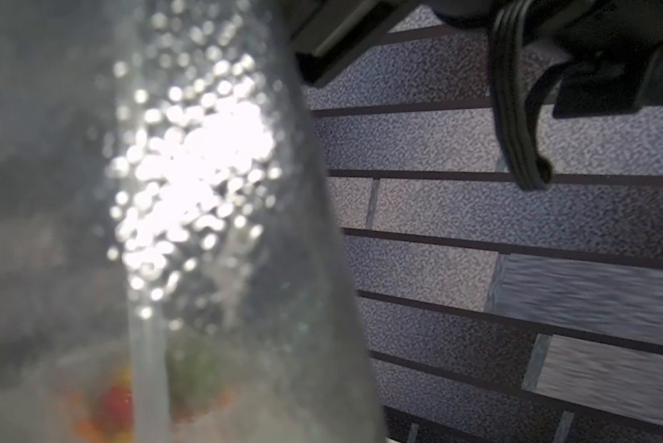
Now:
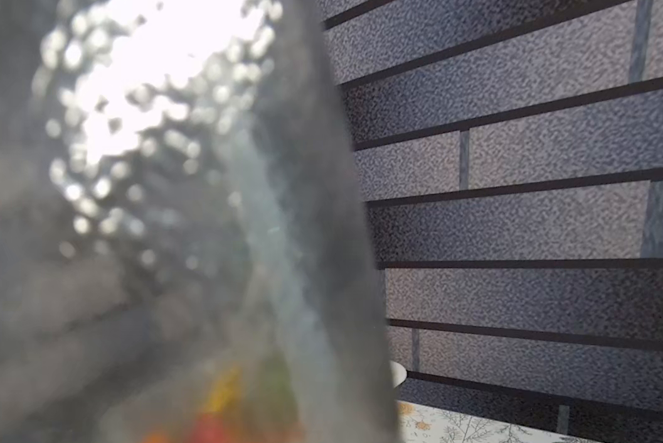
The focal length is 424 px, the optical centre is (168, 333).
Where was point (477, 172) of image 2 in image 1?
[380, 217]
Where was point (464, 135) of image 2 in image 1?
[375, 183]
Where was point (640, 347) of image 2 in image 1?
[473, 384]
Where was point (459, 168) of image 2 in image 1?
[367, 210]
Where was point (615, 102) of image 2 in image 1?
[484, 184]
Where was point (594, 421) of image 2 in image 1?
[434, 439]
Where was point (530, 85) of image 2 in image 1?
[429, 154]
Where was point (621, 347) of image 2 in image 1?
[460, 382]
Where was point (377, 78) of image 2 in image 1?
[316, 116]
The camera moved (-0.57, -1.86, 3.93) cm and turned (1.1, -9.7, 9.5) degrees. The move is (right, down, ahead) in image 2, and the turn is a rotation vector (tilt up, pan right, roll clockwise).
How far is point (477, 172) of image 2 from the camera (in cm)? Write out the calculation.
In image 1: (380, 217)
Lens distortion: small, but non-square pixels can throw off triangulation
Depth: about 56.4 cm
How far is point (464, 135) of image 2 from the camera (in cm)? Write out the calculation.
In image 1: (375, 183)
Lens distortion: small, but non-square pixels can throw off triangulation
Depth: about 56.0 cm
